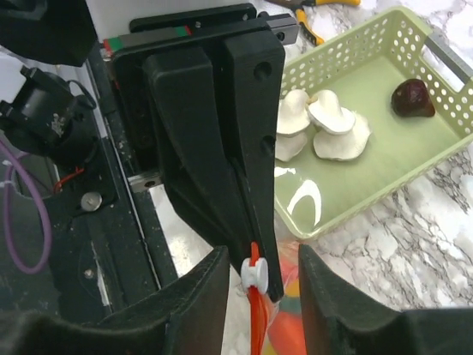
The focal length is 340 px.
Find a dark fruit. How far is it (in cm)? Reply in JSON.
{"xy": [410, 102], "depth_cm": 45.4}
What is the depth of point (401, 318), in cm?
3.5
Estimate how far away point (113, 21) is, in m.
0.11
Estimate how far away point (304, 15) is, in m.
0.55
